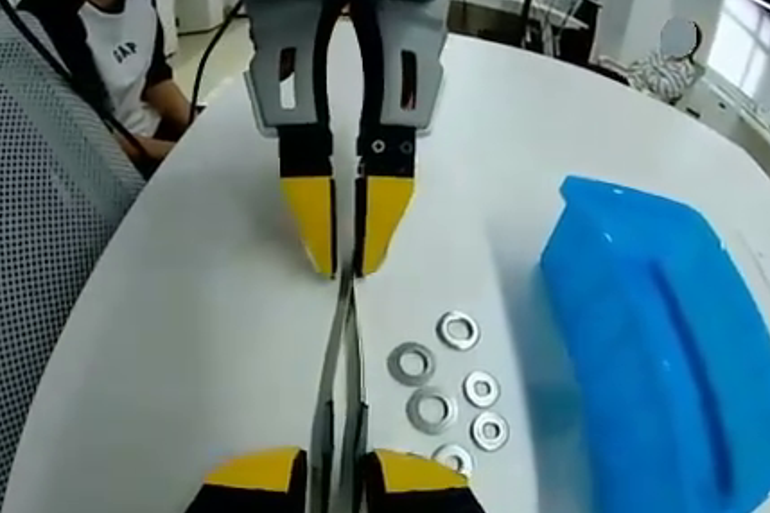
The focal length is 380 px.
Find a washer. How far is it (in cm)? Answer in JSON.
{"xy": [411, 348], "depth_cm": 15.3}
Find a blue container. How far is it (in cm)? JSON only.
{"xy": [657, 397], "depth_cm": 8.8}
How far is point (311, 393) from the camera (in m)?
0.140
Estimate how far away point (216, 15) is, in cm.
308.9
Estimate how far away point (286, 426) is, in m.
0.131
